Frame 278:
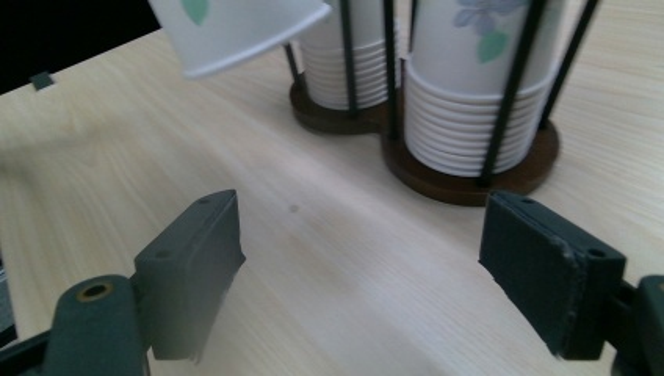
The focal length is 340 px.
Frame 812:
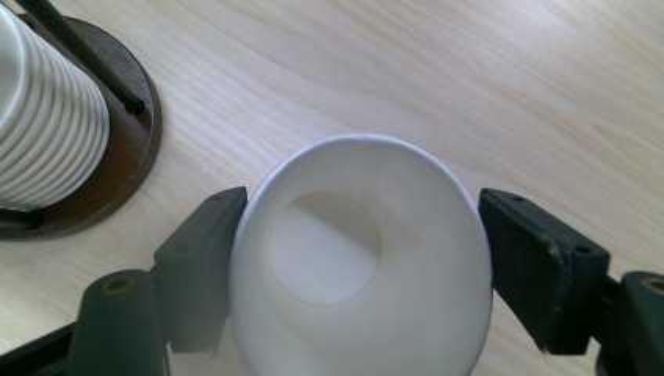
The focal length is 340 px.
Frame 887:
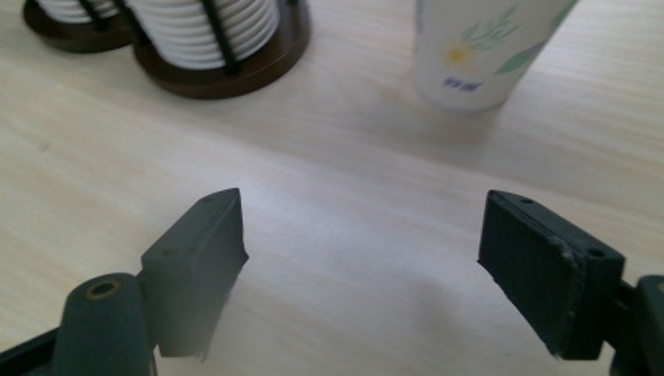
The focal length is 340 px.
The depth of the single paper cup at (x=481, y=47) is 0.135 meters.
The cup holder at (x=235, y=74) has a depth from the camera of 0.180 meters.
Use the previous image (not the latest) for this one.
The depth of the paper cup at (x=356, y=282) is 0.159 meters.
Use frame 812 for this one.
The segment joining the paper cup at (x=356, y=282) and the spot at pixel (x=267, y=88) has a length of 0.108 meters.
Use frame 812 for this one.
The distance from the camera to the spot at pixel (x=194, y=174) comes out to 0.166 meters.
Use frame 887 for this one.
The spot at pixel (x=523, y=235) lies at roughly 0.080 meters from the camera.
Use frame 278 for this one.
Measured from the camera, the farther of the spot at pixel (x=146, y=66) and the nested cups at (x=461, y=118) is the spot at pixel (x=146, y=66).
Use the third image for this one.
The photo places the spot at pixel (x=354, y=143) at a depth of 0.168 meters.
